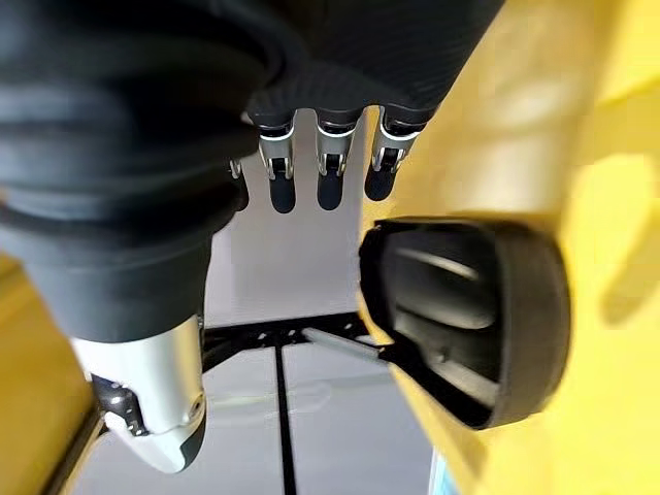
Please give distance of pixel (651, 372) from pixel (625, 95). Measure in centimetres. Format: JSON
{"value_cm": 14.1}
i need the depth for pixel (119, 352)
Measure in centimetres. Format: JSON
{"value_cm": 6.5}
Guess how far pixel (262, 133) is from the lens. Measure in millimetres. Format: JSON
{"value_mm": 147}
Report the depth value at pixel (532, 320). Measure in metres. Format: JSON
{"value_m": 0.205}
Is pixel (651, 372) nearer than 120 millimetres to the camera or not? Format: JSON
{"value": false}
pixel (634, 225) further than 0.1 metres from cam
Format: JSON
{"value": true}
